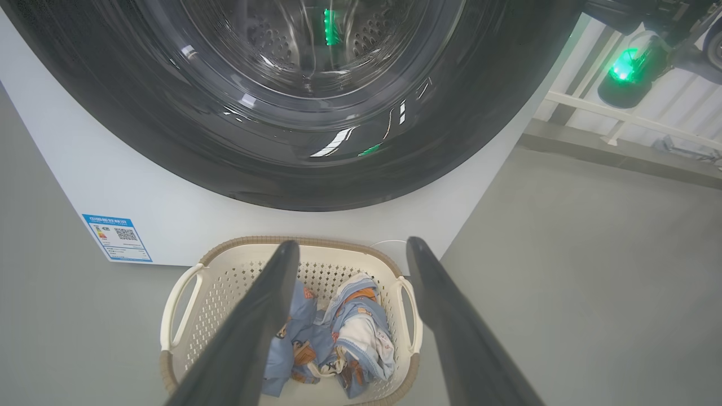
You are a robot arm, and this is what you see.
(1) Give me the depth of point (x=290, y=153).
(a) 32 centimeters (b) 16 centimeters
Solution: a
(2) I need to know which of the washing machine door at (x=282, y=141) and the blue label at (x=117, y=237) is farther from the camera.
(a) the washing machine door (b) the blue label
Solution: b
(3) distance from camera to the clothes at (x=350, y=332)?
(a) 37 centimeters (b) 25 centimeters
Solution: a
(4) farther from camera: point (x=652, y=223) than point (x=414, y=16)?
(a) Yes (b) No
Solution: a
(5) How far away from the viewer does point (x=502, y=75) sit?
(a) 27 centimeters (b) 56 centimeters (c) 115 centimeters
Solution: a
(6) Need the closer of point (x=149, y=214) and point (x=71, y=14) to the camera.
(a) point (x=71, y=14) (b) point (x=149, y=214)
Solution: a
